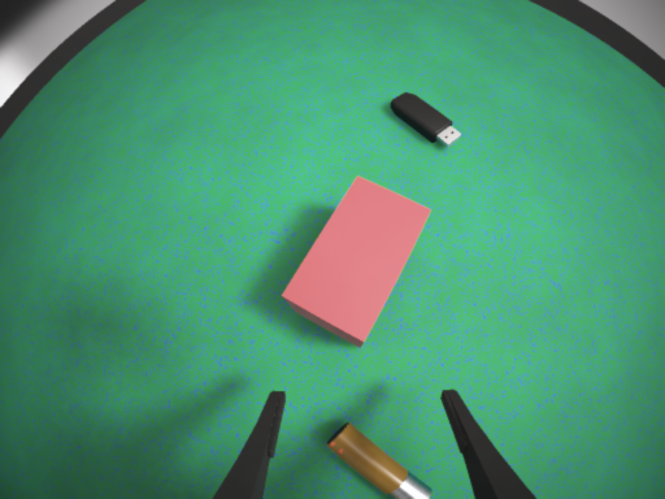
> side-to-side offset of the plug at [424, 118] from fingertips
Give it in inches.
Roughly 1.6 in to the right for the plug at [424, 118].
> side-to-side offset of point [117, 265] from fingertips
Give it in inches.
Roughly 5.6 in to the left for point [117, 265].
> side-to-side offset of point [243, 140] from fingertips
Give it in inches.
Roughly 2.8 in to the left for point [243, 140].
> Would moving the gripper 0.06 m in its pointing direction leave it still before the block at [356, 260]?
No.
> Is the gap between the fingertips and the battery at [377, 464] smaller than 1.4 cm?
No.
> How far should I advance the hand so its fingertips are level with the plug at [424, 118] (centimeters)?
10.5 cm more.
